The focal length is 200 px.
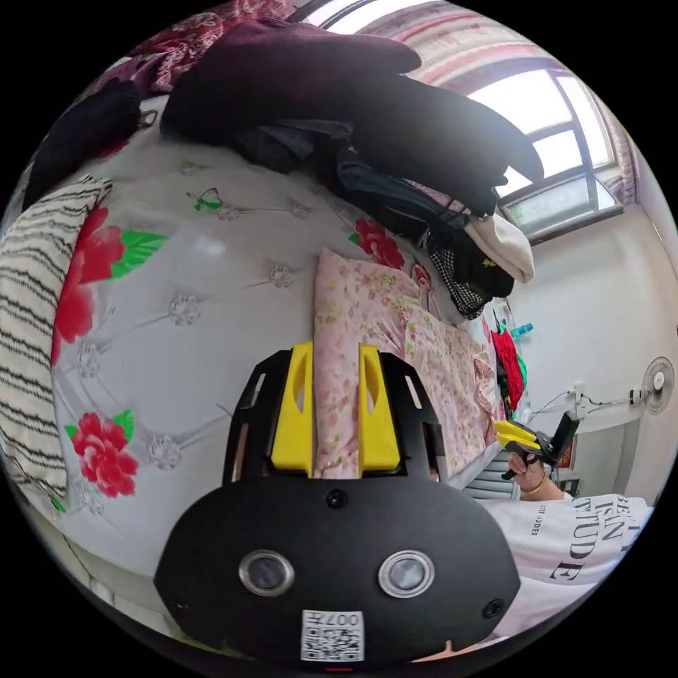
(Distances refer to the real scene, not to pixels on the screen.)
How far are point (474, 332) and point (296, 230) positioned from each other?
0.704 m

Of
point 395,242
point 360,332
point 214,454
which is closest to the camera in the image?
point 214,454

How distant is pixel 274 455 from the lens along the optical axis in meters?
0.061

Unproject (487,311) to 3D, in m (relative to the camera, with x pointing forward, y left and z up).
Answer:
(0.913, -0.810, 0.188)

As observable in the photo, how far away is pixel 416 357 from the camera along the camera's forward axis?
33.9cm

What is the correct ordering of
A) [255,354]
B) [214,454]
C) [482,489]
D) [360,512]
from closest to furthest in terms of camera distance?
[360,512] → [214,454] → [255,354] → [482,489]

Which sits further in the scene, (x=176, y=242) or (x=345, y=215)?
(x=345, y=215)

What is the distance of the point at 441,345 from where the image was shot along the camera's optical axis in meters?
0.411

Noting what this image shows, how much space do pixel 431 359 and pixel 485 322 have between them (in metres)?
0.713

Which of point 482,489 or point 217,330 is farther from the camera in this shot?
point 482,489

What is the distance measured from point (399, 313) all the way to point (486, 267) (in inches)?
16.14

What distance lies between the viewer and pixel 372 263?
1.084 feet

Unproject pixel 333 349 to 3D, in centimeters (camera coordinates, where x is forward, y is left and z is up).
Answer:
(22.6, 0.9, -0.4)

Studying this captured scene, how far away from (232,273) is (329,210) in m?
0.235

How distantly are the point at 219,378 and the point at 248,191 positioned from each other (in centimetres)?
26.6

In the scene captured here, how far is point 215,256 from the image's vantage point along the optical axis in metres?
0.182

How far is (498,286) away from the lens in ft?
1.623

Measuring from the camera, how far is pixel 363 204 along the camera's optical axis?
14.31 inches

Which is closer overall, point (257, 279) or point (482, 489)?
point (257, 279)

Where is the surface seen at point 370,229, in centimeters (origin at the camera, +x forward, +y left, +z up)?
(38.3, -6.2, 25.1)

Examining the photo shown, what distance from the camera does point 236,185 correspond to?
211 millimetres

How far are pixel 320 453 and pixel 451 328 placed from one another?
17.39 inches

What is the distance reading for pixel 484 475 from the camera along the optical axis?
1.316 metres
